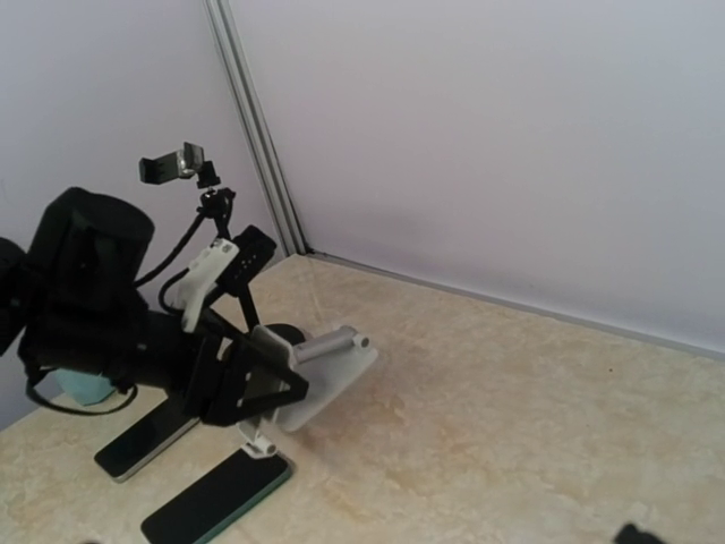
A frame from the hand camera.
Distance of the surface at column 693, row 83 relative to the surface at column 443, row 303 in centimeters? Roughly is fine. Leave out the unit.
40
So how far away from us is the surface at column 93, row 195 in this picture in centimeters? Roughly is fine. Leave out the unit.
37
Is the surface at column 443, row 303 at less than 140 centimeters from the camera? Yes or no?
yes
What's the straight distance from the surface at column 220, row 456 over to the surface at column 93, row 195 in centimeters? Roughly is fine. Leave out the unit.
33
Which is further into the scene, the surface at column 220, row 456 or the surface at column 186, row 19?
surface at column 186, row 19
